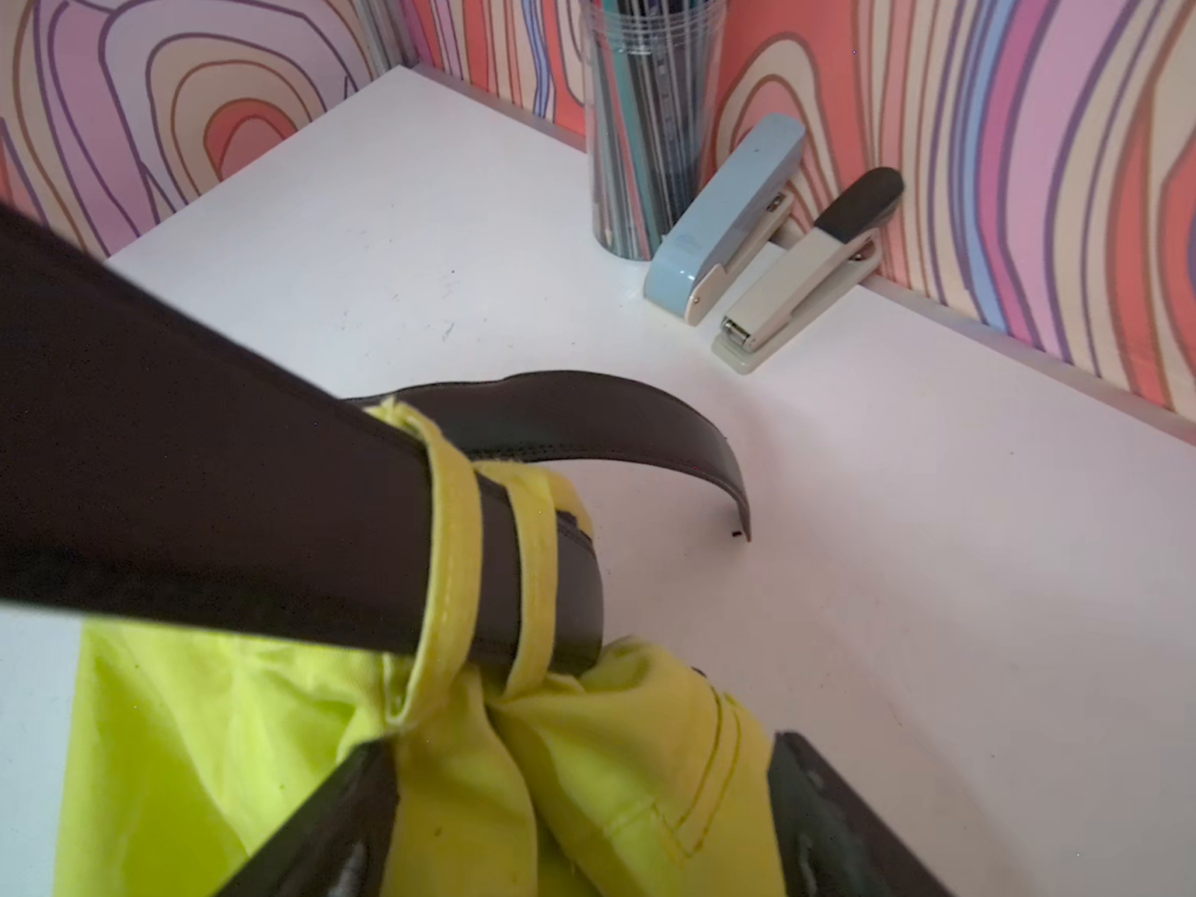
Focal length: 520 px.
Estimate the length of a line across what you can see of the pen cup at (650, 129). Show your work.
True size ≈ 8.3 cm
Endpoints: (586, 129), (710, 129)
Size in pixels = 710 - 586 = 124 px
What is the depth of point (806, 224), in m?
0.422
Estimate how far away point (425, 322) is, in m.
0.397
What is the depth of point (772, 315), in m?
0.338
